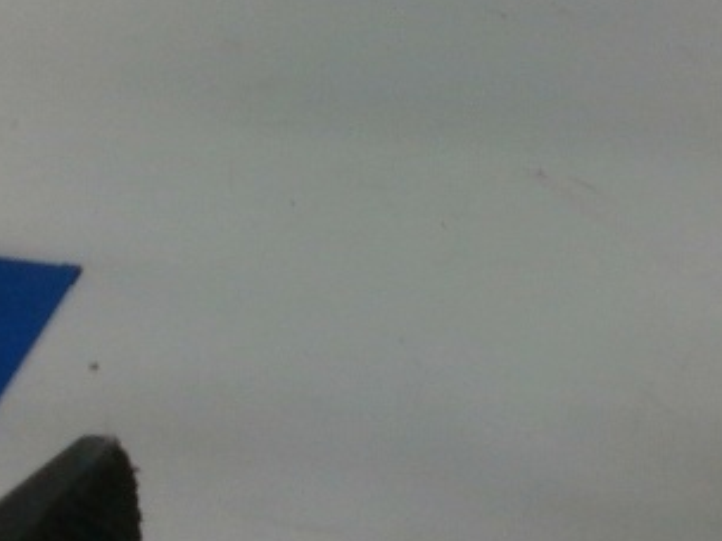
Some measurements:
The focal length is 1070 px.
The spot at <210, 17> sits 52.6 centimetres from the camera.
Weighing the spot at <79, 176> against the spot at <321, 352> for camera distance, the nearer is the spot at <321, 352>.
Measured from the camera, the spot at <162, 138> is 45.4 centimetres away.
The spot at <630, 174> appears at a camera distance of 42.4 centimetres.
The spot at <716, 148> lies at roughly 43.3 centimetres from the camera.
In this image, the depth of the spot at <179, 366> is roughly 35.9 centimetres.
